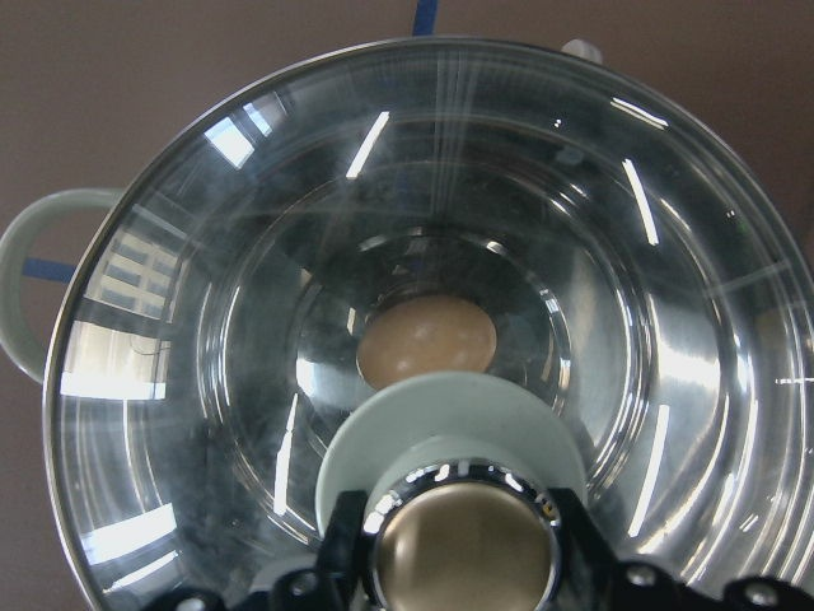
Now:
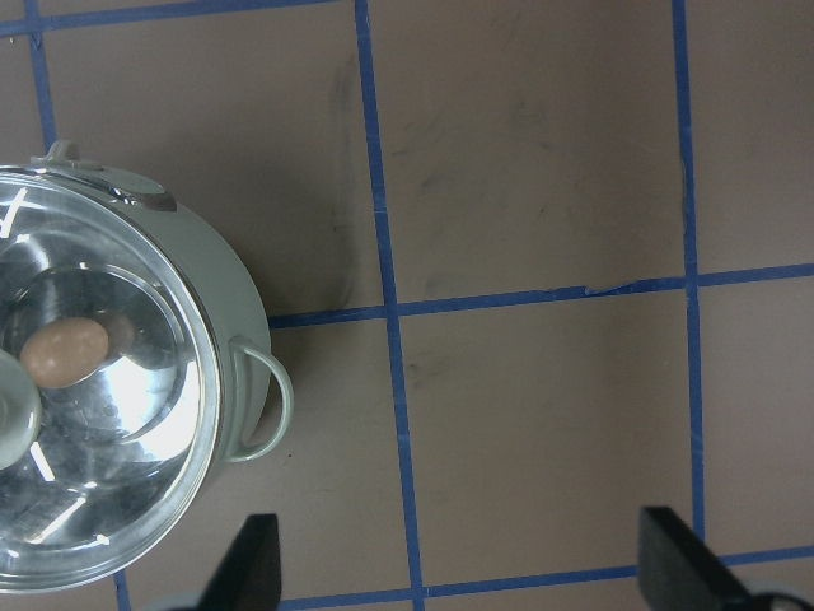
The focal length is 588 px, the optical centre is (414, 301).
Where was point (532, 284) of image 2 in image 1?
out of view
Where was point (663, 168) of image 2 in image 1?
out of view
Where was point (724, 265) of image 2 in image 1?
out of view
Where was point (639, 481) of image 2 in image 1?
out of view
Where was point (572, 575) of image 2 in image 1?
out of view
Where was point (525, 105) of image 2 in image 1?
out of view
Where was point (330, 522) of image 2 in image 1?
out of view
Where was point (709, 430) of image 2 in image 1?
out of view
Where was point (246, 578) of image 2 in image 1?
on the gripper
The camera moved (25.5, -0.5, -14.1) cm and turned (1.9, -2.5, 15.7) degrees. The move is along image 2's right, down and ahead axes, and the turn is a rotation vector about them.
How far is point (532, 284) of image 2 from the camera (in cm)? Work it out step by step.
Same point in image 1: out of view, so can't triangulate
Estimated depth: about 45.5 cm
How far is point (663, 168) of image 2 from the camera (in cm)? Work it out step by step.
Same point in image 1: out of view, so can't triangulate
Estimated depth: about 44.6 cm
